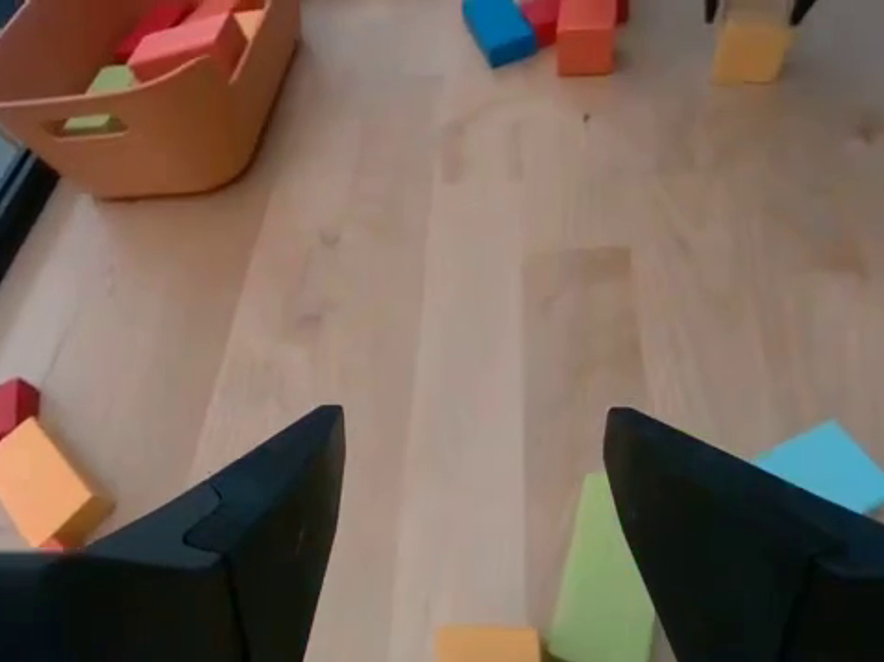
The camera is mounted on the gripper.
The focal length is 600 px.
- how far is the tan block at <58, 509> off the gripper centerline, left or right?
- About 15.6 centimeters to the left, I think.
- Still short of the tan block at <58, 509> after the jaws advance 20 centimeters straight ahead? Write 1 for yes and 0 for no.
- 0
